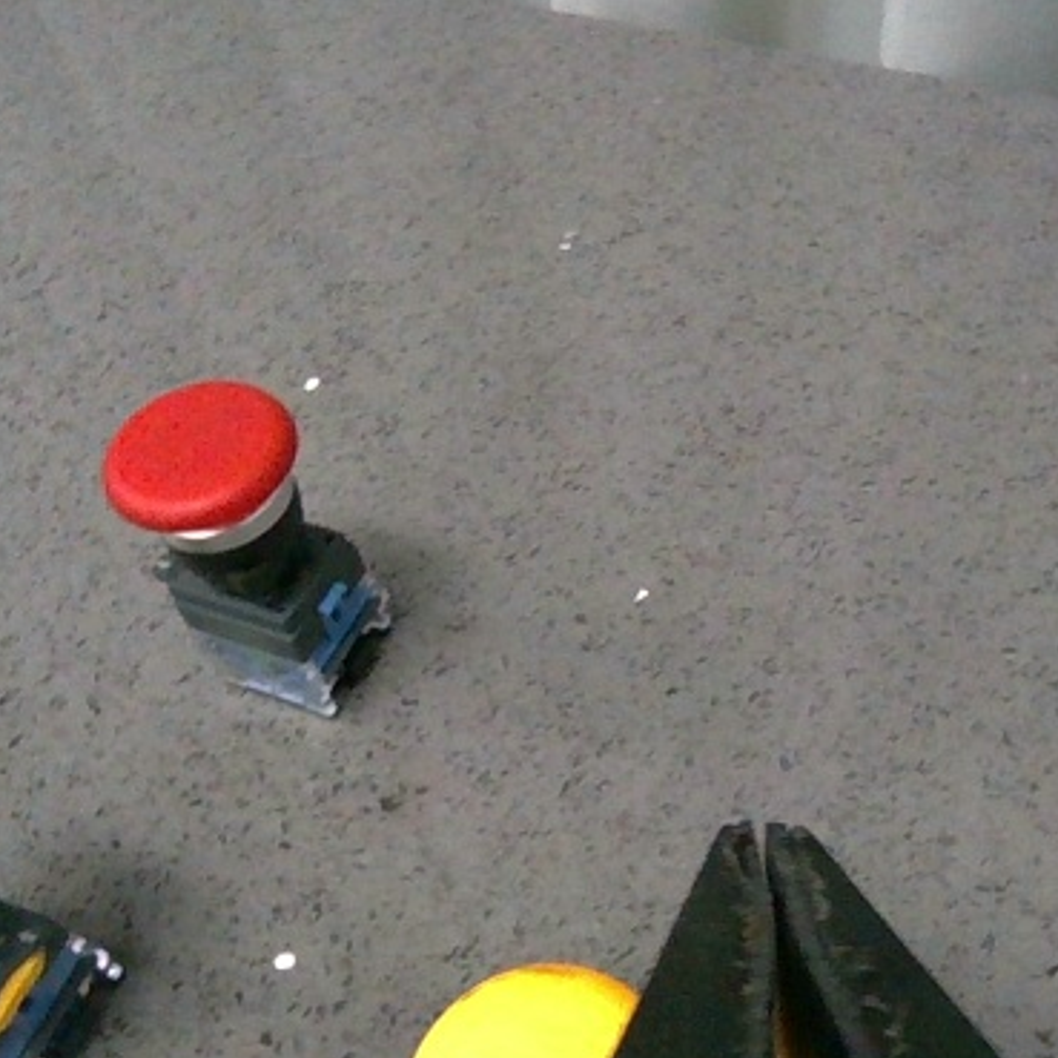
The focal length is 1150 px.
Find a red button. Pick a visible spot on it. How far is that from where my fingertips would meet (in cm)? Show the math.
Where the fingertips would meet: pixel (718, 860), depth ≈ 10.0 cm
Red button: pixel (205, 454), depth ≈ 22.5 cm
Forward = object depth - fingertip depth = 22.5 - 10.0 = 12.5 cm
Right of the fingertips ≈ -9.2 cm
Down from the fingertips ≈ -5.2 cm
Distance = √(forward² + right² + down²) = √(12.5² + (-9.2)² + (-5.2)²) = 16.4 cm
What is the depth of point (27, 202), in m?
0.420
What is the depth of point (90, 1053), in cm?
23.3
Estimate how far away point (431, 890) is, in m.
0.252
